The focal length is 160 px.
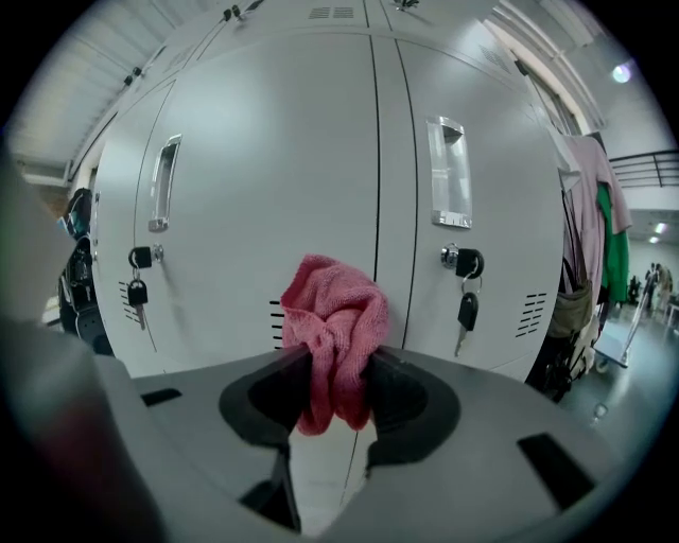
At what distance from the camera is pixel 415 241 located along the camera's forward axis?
118 millimetres

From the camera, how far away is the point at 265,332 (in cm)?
12.9

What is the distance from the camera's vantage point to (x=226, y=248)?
0.388 feet

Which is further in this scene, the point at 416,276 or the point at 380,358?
the point at 416,276

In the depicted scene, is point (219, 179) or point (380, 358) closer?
point (380, 358)

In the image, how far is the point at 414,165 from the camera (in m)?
0.11

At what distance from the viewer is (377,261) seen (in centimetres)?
12.0

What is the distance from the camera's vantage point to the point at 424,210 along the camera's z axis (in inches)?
4.49

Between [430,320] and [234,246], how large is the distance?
0.18m

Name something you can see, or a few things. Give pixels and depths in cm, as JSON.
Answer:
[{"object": "key", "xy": [467, 310], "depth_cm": 10.0}, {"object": "pink cloth", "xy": [333, 310], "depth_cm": 10.2}]

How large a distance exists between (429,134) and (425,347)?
0.19 meters

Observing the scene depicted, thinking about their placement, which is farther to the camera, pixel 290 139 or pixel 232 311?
pixel 232 311

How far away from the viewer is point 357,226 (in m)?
0.12

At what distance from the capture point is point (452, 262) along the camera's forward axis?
117mm

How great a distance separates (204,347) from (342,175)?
0.22 metres

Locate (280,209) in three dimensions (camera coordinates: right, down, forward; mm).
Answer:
(-45, -45, 114)

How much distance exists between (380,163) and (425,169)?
1.53 inches

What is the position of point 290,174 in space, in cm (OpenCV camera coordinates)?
(-3.8, -7.3, 11.0)
